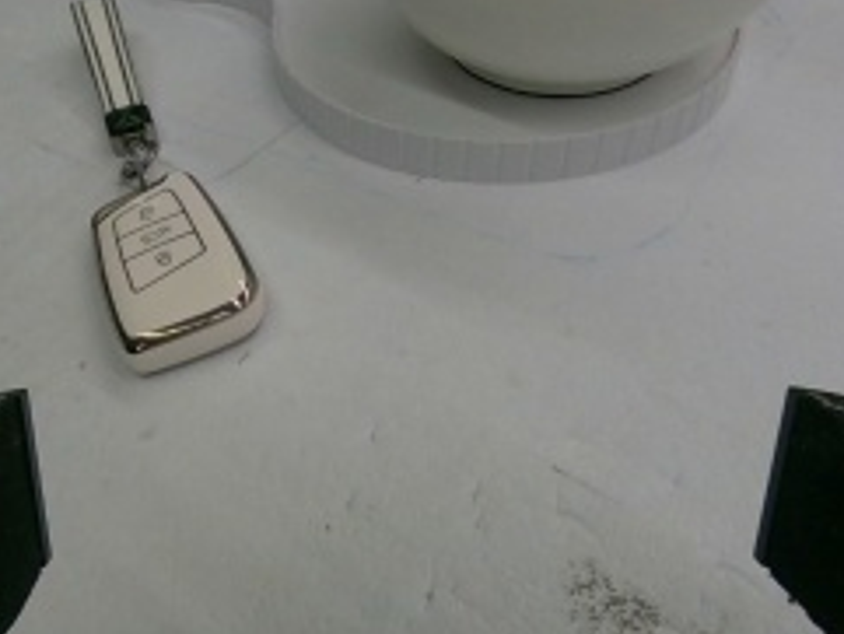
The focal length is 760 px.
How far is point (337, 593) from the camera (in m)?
0.160
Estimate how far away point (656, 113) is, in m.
0.234
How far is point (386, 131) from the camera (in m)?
0.242
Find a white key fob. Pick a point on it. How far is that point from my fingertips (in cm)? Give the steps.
Where the fingertips would meet: at (378, 432), depth: about 11.2 cm
White key fob: at (187, 302), depth: about 19.6 cm
Ahead = object depth - fingertip depth = 19.6 - 11.2 = 8.4 cm
Right of the fingertips: about -4.2 cm
Down from the fingertips: about -2.8 cm
Distance = sqrt(ahead^2 + right^2 + down^2) = sqrt(8.4^2 + (-4.2)^2 + (-2.8)^2) = 9.8 cm
